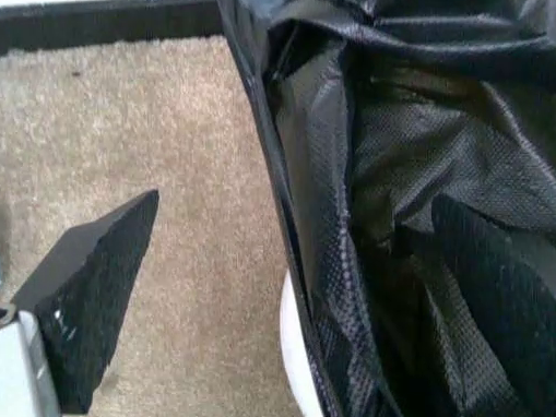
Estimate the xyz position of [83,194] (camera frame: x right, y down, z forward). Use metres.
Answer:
(-0.216, -0.011, 0.384)

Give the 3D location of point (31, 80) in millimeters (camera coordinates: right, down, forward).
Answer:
(-297, -116, 411)

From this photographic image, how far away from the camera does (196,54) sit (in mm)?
459

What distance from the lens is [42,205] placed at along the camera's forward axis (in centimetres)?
37.4

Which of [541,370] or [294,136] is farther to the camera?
[294,136]

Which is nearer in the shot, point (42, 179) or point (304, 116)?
point (304, 116)

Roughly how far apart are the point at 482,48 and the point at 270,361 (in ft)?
0.950

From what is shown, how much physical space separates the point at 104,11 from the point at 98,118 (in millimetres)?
95

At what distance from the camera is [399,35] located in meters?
0.126

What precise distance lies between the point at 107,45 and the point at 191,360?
0.314m

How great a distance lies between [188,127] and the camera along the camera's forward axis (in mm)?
428

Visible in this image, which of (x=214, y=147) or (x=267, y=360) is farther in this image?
(x=214, y=147)

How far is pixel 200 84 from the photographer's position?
44.7 centimetres

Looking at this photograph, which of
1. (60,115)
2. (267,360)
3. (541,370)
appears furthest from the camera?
(60,115)

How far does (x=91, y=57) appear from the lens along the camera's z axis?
1.421ft

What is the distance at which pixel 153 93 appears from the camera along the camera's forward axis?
0.434 m

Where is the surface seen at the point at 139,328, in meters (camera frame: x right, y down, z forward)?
(-0.138, 0.090, 0.348)

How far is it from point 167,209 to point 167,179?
2.8cm

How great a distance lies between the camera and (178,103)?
0.435 meters

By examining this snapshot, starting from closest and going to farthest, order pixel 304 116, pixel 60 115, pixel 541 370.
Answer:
pixel 541 370 < pixel 304 116 < pixel 60 115

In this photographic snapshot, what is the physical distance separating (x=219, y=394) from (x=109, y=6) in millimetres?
351

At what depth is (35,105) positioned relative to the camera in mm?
404
